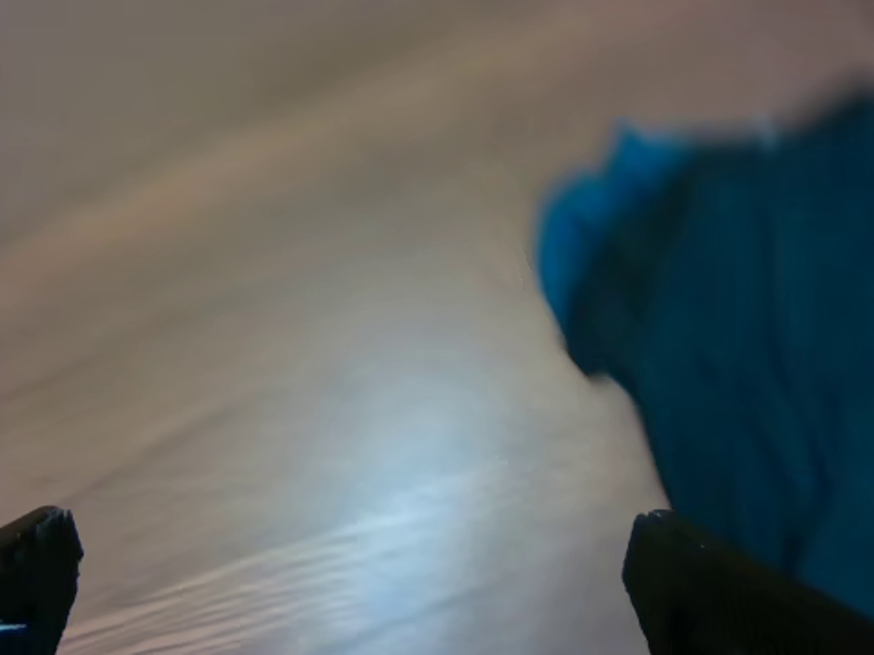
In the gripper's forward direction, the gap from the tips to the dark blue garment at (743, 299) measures 0.31 m.
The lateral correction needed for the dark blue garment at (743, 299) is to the right.
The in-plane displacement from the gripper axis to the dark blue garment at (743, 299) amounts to 0.27 m to the right and 0.08 m down.
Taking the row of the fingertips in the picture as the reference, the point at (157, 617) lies below it.
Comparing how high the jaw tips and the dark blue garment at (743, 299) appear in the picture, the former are lower.
